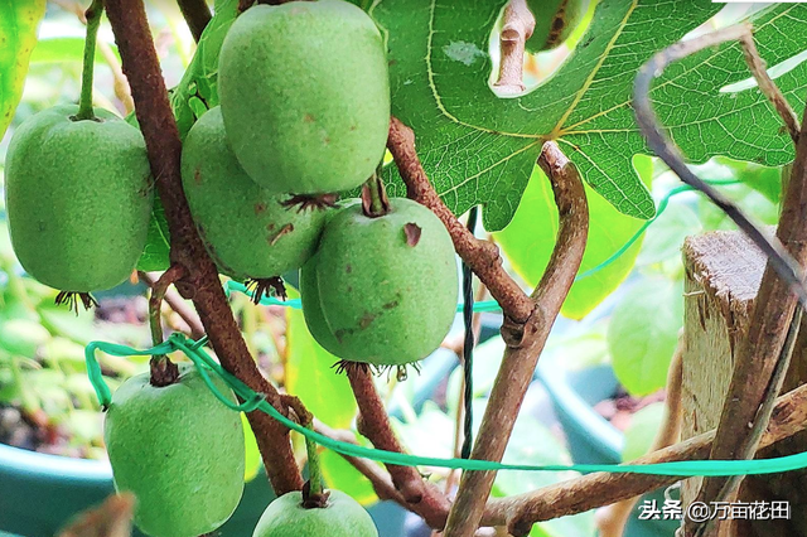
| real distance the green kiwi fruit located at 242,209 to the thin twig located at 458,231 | 4.3cm |
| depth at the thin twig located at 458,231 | 23.8cm |
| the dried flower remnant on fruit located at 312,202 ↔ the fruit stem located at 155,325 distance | 4.1cm |
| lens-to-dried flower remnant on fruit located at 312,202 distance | 21.6cm |
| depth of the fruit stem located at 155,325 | 23.1cm |
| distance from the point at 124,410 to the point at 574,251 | 10.4cm |
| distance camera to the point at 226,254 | 22.6cm |
